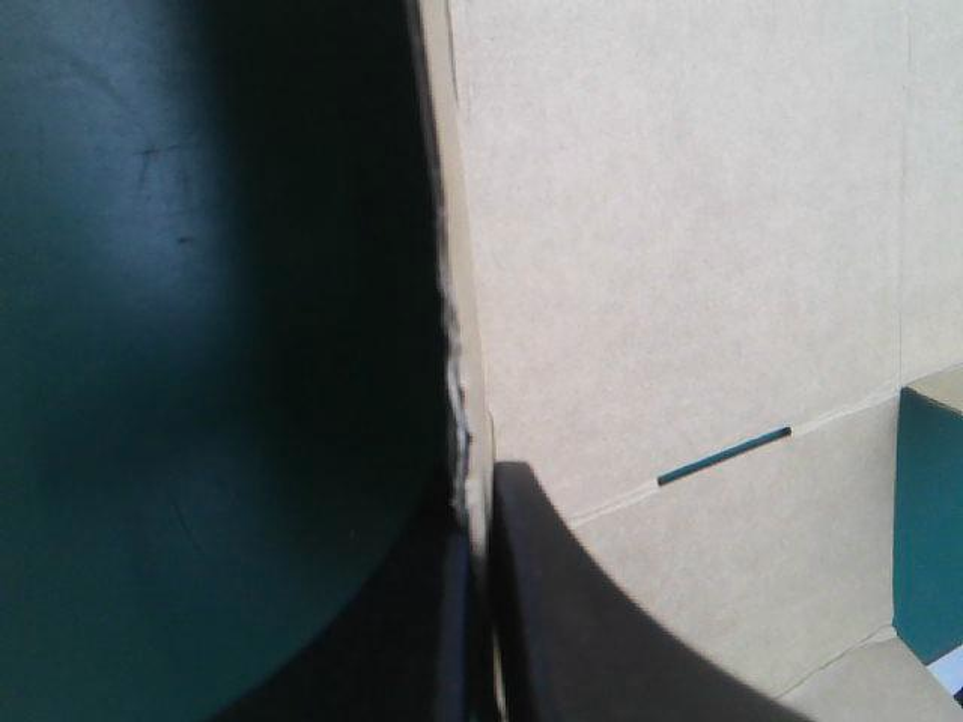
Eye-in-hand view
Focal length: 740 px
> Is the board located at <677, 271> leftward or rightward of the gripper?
Right.
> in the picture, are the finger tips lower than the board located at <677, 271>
Yes.
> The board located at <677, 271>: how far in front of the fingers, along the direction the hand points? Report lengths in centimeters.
~11.0 cm.
